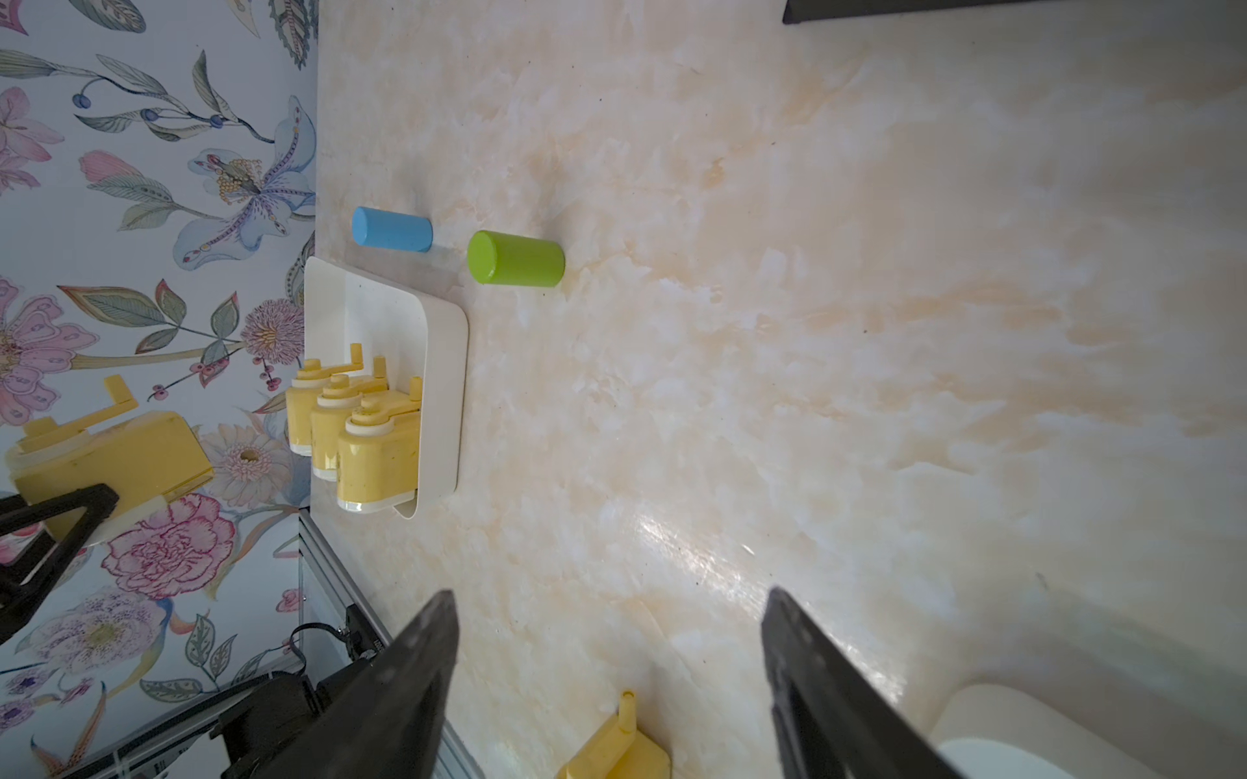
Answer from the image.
If the photo is trimmed a little at a time from the bottom, which of the small blue cylinder @ (383,228) or the yellow sharpener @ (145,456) gets cut off first?
=> The yellow sharpener
With scissors working up from the picture's bottom, which of the yellow sharpener or the small blue cylinder @ (383,228) do they reach first?
=> The yellow sharpener
A card covers exactly one half of the image, right or left. Which half must it be if the yellow sharpener is showing?
=> Right
Tapping the yellow sharpener on its left edge sends it which way, toward the centre or away from the centre of the image?
=> Toward the centre
